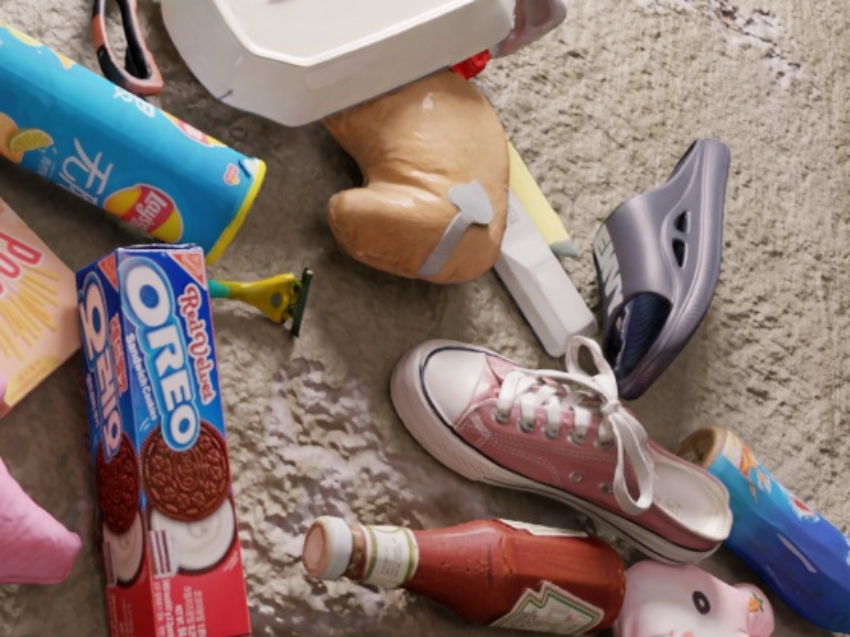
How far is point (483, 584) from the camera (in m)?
0.793
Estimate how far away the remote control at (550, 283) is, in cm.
100.2
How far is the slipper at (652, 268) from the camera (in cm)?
103.3
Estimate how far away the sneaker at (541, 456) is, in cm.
88.7
